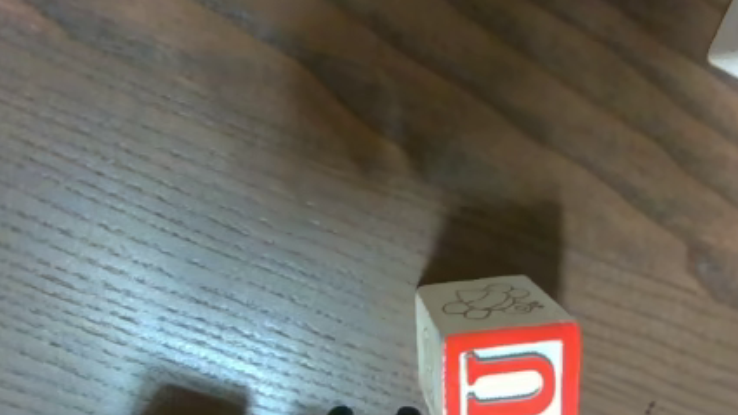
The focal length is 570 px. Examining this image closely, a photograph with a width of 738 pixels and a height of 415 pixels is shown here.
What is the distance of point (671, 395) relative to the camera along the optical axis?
15.9 centimetres

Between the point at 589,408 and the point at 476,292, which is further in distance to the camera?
the point at 589,408

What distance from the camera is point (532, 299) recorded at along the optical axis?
0.13m

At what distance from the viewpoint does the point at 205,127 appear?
0.427 feet

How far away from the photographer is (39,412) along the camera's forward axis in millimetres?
140

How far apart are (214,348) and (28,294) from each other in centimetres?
4.6

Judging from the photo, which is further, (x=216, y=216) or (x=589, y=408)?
(x=589, y=408)

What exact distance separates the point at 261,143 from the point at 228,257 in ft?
0.10

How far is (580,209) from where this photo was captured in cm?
14.4

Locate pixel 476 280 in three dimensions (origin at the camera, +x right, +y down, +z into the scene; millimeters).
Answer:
(28, 19, 145)

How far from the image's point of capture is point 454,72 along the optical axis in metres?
0.13

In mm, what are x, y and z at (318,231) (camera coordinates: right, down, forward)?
(-12, 6, 138)

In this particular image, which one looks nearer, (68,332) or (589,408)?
(68,332)

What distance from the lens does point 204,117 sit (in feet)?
0.42

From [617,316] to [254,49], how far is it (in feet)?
0.38

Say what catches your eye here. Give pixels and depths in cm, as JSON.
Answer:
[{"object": "worktop", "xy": [72, 188], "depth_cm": 13.0}]

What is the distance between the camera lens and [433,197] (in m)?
0.14

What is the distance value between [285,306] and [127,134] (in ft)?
0.18
